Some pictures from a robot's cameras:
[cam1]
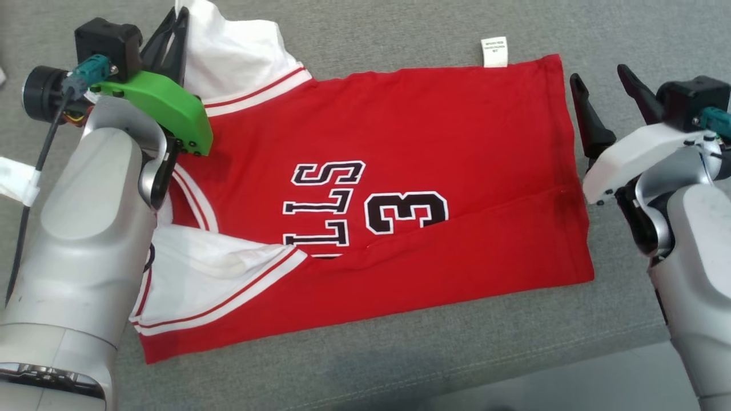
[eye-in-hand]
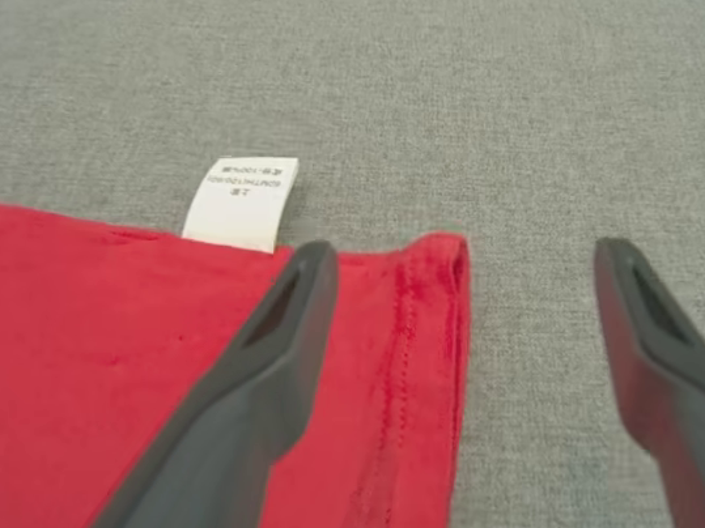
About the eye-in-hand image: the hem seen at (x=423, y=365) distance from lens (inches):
6.5
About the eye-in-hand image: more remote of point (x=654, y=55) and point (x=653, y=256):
point (x=654, y=55)
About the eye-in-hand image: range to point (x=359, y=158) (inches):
8.5
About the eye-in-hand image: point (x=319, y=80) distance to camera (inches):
9.6
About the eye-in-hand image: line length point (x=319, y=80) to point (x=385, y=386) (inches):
5.1
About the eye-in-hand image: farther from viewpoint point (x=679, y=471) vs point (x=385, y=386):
point (x=385, y=386)
